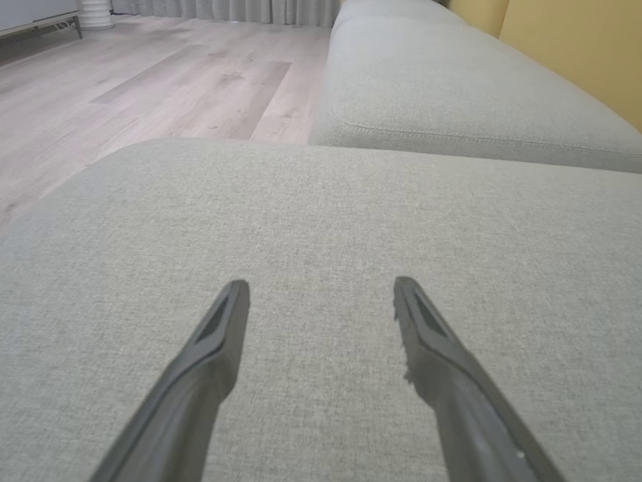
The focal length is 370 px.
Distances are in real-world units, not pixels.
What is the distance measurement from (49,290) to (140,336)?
7.7 centimetres

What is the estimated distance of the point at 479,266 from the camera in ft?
0.77

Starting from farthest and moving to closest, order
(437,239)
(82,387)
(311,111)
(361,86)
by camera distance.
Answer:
1. (311,111)
2. (361,86)
3. (437,239)
4. (82,387)

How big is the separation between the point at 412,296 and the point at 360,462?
9.1cm

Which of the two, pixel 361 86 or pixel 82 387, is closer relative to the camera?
pixel 82 387

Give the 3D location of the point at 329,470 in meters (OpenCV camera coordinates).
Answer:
(0.003, 0.092, 0.142)

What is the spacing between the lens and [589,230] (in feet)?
0.89

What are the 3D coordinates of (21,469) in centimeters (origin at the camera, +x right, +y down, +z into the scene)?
(-12.2, 9.3, 13.8)

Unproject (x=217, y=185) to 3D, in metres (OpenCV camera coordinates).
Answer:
(-0.087, -0.046, 0.312)

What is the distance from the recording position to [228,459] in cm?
14.4

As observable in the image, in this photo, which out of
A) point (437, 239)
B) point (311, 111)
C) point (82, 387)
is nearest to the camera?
point (82, 387)

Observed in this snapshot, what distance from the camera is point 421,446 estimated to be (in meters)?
0.15

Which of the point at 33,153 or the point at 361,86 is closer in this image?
the point at 361,86

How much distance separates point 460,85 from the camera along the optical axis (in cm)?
64.0

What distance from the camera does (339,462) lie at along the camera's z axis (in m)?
0.14

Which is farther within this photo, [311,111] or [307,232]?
[311,111]

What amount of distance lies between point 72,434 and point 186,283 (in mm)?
93

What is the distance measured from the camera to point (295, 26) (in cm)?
325.2

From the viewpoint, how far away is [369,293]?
0.700 feet

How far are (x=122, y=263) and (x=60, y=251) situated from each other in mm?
53

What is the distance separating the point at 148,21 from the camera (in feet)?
10.22

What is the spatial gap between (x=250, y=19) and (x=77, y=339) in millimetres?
3766

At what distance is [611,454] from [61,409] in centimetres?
24.2
